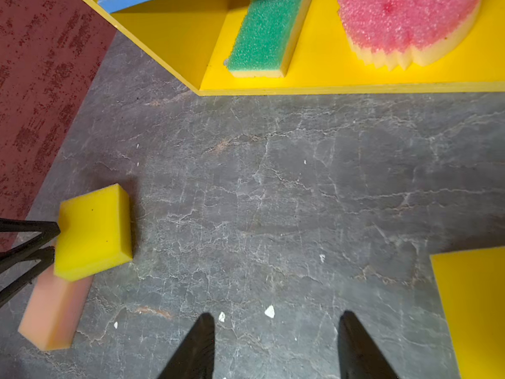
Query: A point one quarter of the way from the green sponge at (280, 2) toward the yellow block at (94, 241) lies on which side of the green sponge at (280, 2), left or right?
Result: Left.
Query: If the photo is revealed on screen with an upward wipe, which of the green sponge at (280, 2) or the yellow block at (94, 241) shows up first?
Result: The yellow block.
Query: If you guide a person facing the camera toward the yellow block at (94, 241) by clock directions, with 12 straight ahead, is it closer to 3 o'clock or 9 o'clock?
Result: 3 o'clock.
